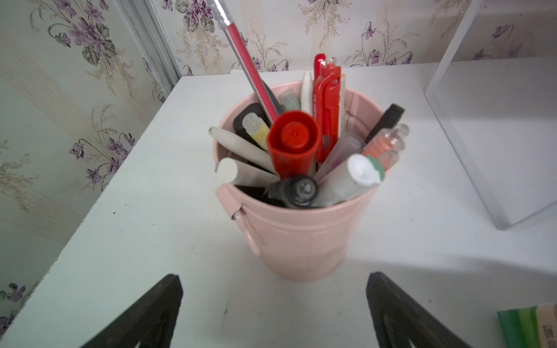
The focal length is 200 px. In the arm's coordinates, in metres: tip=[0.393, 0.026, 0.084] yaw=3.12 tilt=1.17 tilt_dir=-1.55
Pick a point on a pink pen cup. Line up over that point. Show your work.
Pink pen cup: pixel (300, 235)
Where the gripper would land: (284, 307)
Offset right in the picture ≈ 0.014 m
Offset up in the picture ≈ 0.014 m
Picture right, in the arm's axes = (cos(yaw), sin(yaw)) = (cos(3.12), sin(3.12)) = (-1.000, 0.022)
Picture up, in the arm's axes = (-sin(yaw), cos(yaw)) = (-0.022, -1.000)
Move = offset right × picture right + offset up × picture up = 0.014 × (-1.000, 0.022) + 0.014 × (-0.022, -1.000) = (-0.014, -0.014) m
New position = tip + move = (0.393, 0.026) + (-0.014, -0.014) = (0.379, 0.012) m
Distance to move = √((-0.014)² + (-0.014)²) = 0.01980 m
Lined up before the move (within 0.02 m)? 0.01980 < 0.02, so yes
